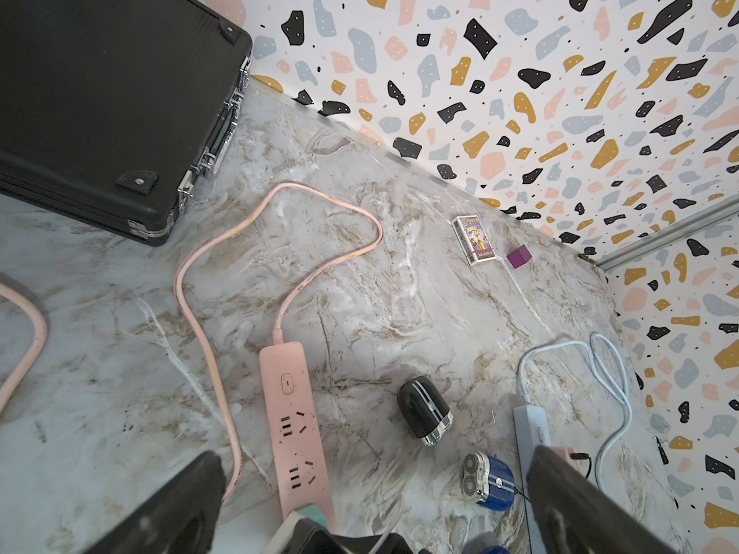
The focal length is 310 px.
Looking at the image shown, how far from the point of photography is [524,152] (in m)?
0.59

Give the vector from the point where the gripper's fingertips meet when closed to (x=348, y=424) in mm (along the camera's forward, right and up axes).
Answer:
(251, -25, -102)

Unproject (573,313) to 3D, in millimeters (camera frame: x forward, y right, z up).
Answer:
(667, 447, -76)

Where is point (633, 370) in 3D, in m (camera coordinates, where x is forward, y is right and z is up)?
(0.705, 0.618, -0.205)

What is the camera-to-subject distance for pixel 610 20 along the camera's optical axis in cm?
41.9

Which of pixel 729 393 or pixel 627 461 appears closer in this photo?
pixel 627 461

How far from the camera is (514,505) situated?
403 millimetres

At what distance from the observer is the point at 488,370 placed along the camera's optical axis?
479 millimetres

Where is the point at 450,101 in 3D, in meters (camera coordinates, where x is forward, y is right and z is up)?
(0.515, 0.133, 0.268)

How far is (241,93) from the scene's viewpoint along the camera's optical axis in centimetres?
41.1

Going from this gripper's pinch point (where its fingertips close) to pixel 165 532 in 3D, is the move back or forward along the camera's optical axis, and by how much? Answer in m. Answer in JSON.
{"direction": "back", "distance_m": 0.025}

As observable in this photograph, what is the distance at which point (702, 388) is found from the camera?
628 mm

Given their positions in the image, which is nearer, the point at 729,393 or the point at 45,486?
the point at 45,486

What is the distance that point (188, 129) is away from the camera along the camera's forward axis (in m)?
0.33

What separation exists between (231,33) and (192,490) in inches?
19.11

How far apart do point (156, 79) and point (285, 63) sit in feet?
0.66

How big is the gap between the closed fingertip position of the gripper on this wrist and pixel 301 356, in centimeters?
23.9

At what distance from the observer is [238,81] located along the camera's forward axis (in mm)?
397

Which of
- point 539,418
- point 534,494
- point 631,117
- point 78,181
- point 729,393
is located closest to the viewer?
point 534,494

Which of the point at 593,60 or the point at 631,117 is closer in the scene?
the point at 593,60

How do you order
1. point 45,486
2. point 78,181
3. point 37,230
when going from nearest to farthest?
point 45,486
point 78,181
point 37,230

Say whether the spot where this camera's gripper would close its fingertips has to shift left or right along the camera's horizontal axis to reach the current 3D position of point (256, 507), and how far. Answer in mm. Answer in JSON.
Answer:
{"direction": "left", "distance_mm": 104}

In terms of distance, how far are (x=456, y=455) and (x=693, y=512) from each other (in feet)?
2.03

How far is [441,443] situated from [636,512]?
43.1 centimetres

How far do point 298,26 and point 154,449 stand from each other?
493 mm

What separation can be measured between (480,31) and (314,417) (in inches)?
20.01

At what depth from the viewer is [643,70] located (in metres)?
0.47
